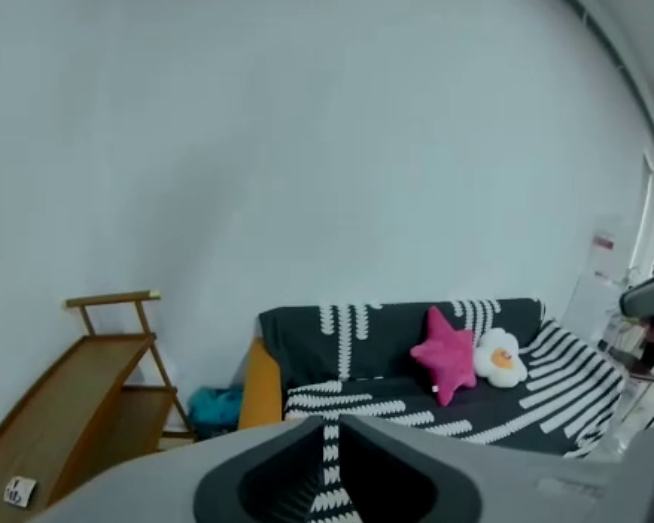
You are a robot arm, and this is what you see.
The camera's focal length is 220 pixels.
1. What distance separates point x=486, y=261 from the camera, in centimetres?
91.0 cm.
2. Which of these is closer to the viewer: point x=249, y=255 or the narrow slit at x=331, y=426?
The narrow slit at x=331, y=426.
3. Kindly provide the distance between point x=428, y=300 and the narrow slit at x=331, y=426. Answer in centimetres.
63.3 cm.
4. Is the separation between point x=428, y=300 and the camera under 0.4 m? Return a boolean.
False
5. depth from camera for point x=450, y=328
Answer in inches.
30.7 in.
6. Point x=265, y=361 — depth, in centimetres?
67.8 cm.
